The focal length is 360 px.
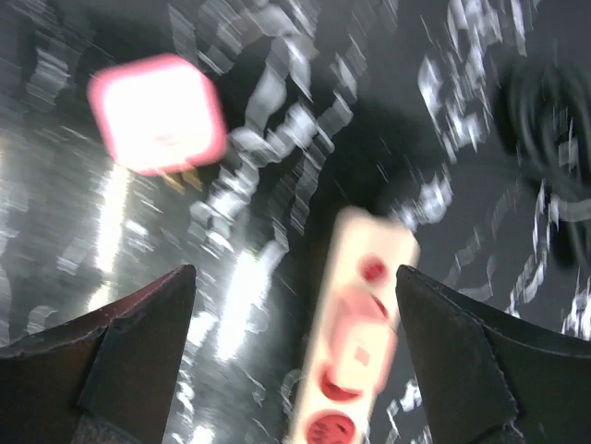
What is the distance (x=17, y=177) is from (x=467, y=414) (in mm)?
280

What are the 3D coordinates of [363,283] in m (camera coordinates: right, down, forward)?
(0.040, 0.036, 0.228)

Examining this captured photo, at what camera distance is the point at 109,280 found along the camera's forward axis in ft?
0.831

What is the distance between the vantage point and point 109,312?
95 millimetres

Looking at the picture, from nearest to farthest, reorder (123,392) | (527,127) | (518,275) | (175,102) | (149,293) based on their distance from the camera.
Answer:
(123,392), (149,293), (175,102), (527,127), (518,275)

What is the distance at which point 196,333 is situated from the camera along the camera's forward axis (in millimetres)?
266

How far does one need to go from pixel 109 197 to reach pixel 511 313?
304 millimetres

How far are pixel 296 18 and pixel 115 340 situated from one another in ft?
0.687

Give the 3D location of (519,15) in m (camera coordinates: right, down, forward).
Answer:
(0.139, -0.133, 0.226)

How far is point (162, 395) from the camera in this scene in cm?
11.2

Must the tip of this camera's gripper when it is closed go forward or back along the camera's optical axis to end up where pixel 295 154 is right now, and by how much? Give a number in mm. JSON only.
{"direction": "forward", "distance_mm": 90}

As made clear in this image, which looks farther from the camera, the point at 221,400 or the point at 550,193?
the point at 221,400

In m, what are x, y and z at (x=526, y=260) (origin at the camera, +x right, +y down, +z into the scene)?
(0.169, 0.025, 0.266)

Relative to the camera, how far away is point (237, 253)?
25.3cm

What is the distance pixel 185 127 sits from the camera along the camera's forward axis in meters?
0.215

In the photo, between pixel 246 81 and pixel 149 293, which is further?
pixel 246 81

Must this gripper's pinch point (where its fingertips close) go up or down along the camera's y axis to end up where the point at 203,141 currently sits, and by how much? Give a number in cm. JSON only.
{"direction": "up", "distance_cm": 7.1}

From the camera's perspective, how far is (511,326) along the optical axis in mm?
83

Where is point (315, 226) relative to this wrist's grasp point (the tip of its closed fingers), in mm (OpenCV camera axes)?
(13, -19, 102)

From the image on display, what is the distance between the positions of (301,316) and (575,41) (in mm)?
259

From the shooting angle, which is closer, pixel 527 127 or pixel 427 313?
pixel 427 313

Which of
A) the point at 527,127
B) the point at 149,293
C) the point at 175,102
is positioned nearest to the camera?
the point at 149,293

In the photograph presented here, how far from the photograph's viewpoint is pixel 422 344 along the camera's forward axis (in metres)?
0.117

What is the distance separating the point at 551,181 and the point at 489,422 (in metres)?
0.231

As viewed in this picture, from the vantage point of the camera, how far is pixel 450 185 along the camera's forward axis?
0.250 meters

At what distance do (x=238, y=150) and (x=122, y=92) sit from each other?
0.075 m

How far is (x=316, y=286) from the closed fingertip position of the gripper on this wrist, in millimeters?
116
